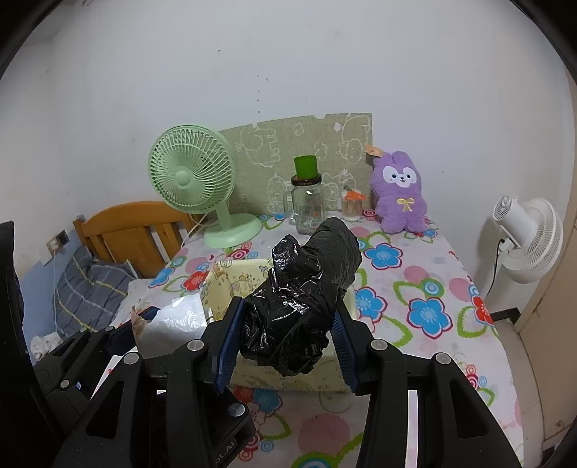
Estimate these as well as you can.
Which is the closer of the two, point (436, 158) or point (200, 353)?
Point (200, 353)
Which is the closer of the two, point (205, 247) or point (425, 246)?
Point (425, 246)
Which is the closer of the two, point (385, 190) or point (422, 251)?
Point (422, 251)
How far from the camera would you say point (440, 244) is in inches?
17.0in
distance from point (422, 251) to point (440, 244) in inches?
2.4in
